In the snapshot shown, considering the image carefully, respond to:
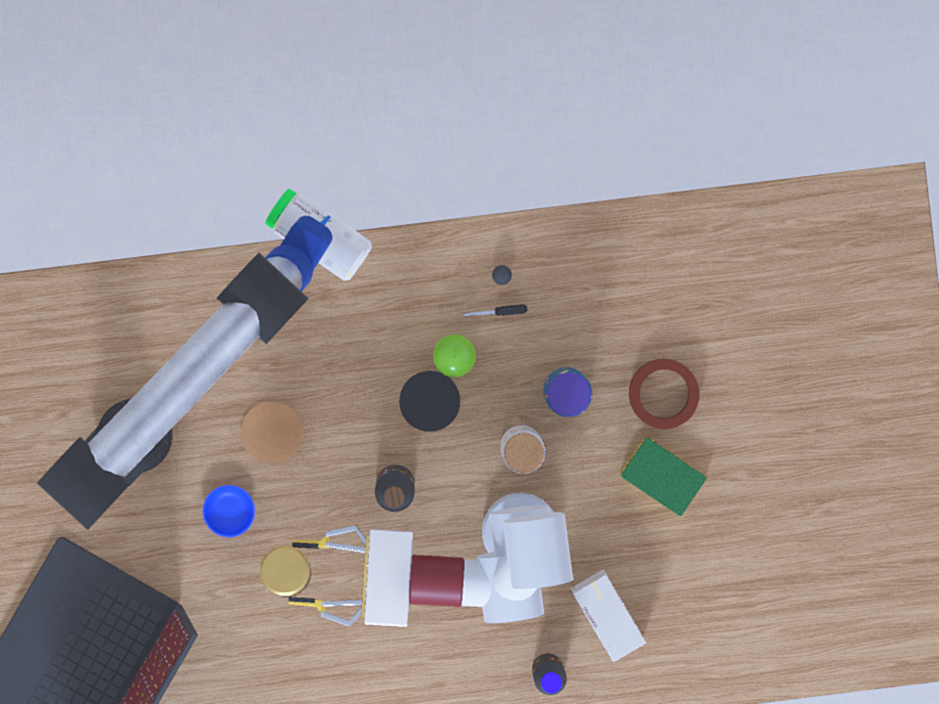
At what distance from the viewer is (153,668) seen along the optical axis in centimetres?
520.2

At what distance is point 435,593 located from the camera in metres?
5.096

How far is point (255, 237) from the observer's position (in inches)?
243.74

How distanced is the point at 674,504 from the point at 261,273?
878mm

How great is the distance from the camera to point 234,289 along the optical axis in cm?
472.1

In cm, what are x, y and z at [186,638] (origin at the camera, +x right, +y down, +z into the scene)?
(-42.1, 42.7, 510.8)

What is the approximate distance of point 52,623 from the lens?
5.275 m

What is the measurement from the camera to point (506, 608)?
16.696 feet

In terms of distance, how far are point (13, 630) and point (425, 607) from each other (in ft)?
2.083

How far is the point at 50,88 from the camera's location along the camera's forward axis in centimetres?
617.3

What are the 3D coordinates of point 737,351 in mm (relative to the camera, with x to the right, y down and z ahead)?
(411, -1, 5282)

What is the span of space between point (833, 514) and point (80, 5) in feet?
5.784

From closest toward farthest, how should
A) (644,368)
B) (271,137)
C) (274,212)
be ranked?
(274,212)
(644,368)
(271,137)

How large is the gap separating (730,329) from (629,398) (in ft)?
0.618

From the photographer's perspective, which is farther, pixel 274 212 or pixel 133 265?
pixel 133 265

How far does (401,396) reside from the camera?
5274mm

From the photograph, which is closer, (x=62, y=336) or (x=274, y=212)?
(x=274, y=212)
